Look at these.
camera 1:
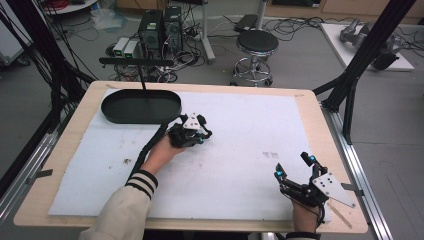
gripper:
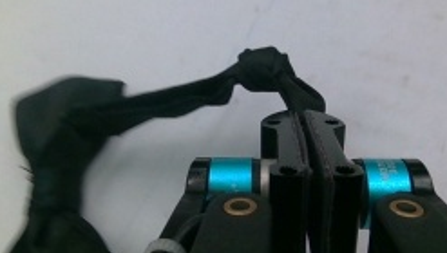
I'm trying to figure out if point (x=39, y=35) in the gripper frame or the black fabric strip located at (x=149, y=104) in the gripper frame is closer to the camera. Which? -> The black fabric strip located at (x=149, y=104) in the gripper frame
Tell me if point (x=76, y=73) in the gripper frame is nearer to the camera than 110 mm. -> No
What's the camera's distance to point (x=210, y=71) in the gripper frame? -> 173 mm
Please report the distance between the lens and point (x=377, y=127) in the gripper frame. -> 142 mm
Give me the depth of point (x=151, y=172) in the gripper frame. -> 155 mm
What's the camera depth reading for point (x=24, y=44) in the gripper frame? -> 208 mm
